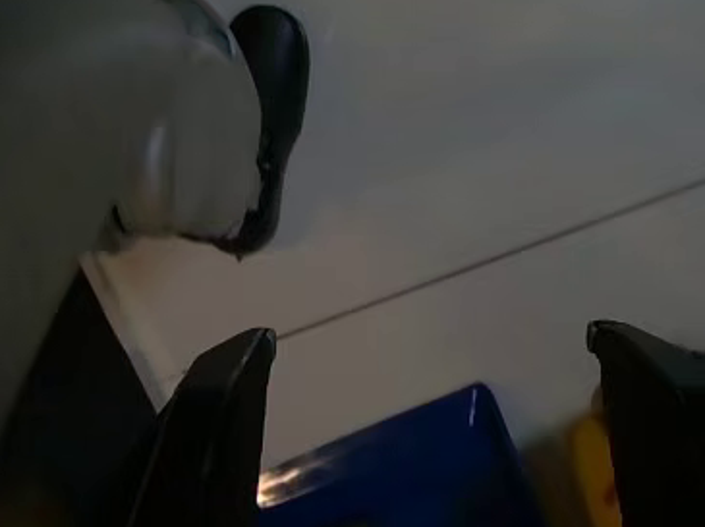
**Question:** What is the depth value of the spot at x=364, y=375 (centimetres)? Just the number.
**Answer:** 67.9

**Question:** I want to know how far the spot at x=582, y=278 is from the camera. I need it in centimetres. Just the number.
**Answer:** 64.7

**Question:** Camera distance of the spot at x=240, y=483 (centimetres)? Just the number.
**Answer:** 9.4

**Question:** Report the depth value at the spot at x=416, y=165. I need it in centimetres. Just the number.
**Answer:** 62.2

